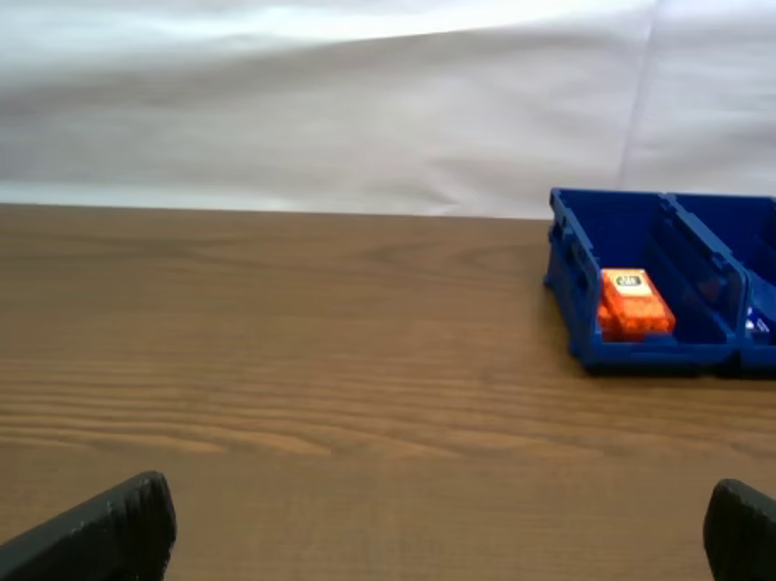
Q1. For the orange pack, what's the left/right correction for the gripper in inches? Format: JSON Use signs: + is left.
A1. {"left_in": -4.9}

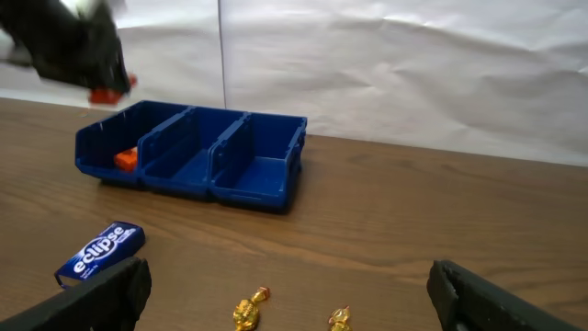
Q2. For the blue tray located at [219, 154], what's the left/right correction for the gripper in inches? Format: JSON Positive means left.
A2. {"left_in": 3.8}

